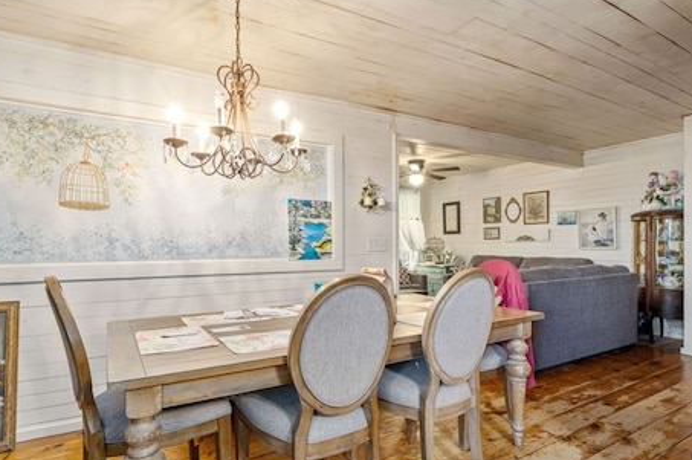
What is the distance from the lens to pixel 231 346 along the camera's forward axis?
67.6 inches

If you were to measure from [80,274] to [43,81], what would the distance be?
1.17 meters

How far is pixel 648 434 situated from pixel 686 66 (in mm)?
2460

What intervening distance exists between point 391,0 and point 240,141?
1061 mm

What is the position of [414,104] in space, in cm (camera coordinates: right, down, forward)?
(59, -109, 386)

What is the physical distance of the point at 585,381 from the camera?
3.54 metres

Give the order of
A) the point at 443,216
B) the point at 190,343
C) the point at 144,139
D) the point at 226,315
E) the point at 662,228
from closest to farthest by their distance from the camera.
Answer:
the point at 190,343 < the point at 226,315 < the point at 144,139 < the point at 662,228 < the point at 443,216

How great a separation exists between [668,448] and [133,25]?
12.2ft

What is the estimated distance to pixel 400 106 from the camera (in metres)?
3.88

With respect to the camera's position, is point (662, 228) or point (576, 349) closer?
point (576, 349)

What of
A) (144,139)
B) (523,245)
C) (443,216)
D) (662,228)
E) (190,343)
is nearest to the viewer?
(190,343)

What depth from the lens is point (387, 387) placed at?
196cm

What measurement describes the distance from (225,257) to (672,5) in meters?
2.98

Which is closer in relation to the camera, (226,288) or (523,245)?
(226,288)

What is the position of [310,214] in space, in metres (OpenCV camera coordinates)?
(-0.29, -0.12, 3.49)

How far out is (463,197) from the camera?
25.3 ft

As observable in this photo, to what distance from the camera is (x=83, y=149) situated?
8.61ft

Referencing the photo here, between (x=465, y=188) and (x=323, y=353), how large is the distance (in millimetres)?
6630

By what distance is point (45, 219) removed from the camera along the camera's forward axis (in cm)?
249

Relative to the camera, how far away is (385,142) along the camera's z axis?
4.00 meters

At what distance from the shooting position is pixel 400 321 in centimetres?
221

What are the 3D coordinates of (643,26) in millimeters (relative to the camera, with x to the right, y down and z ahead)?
(1670, -1141, 2575)

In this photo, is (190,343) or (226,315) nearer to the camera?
(190,343)
